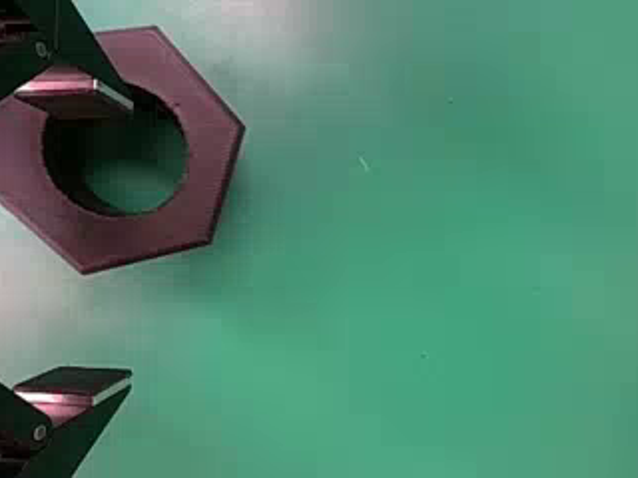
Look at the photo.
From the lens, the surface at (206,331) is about 23.4 cm away.
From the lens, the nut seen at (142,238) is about 17.3 cm away.
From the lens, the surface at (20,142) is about 15.9 cm away.
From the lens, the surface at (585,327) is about 29.8 cm away.
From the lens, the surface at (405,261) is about 26.0 cm away.
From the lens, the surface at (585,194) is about 28.9 cm away.
